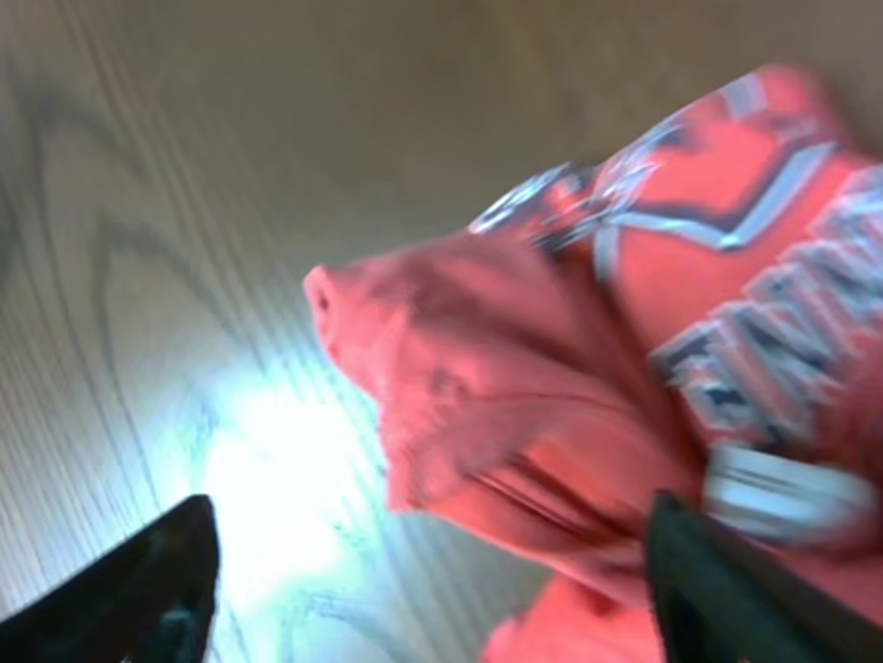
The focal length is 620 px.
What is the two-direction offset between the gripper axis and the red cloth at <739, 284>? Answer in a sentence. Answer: 9.0 cm right and 0.7 cm up should do it.
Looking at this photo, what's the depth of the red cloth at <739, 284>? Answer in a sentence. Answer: I'd say 17.7 cm.
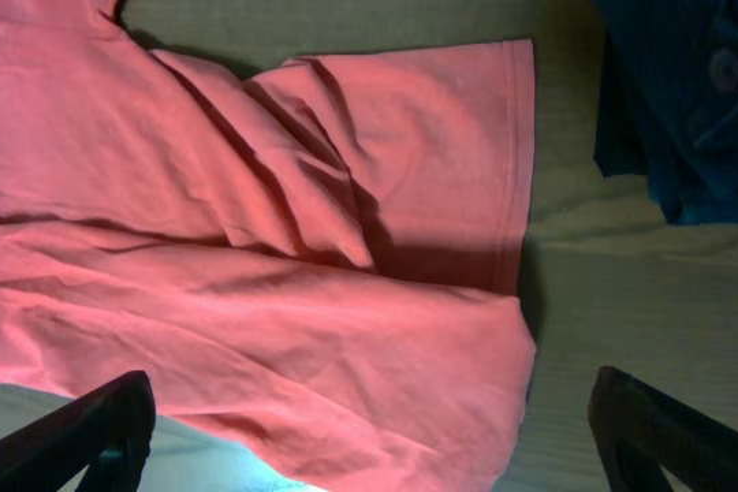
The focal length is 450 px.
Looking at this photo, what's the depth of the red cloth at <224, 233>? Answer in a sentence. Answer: I'd say 33.1 cm.
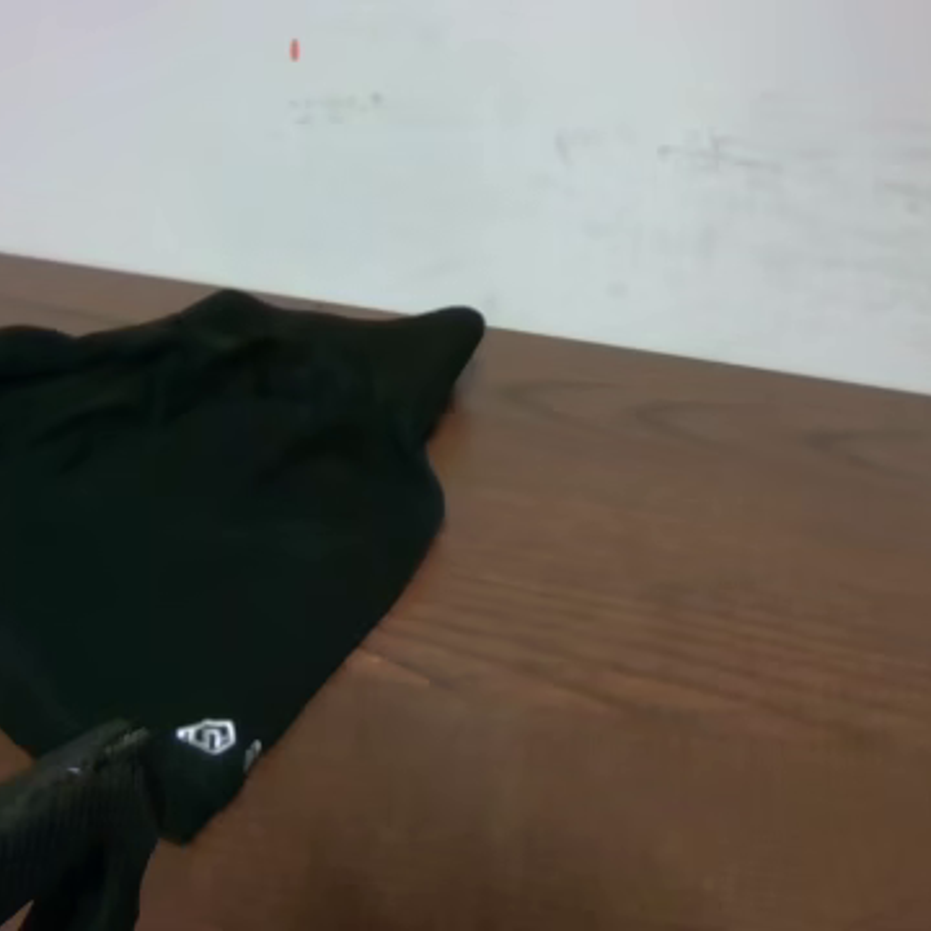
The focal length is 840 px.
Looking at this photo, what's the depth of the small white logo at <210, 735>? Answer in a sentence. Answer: I'd say 27.6 cm.
